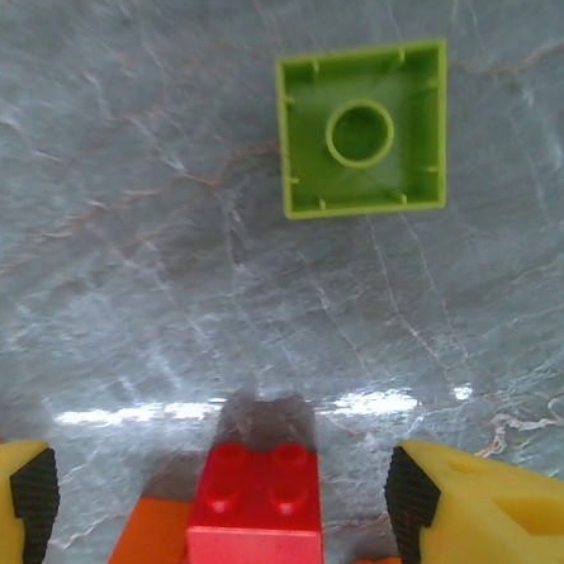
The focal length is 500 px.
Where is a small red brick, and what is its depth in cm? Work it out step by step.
Pixel: (255, 489)
Edges: (192, 513), (321, 513)
Span in the image = 321 - 192 = 129 px
Physical span: about 3.1 cm
Depth = focal length * physical span / span in the image = 500 * 3.1 / 129 = 12.0 cm
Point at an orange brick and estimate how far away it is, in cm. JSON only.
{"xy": [148, 546], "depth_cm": 13.3}
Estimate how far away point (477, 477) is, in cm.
7.3
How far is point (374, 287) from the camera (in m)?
0.13
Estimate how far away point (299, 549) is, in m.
0.11
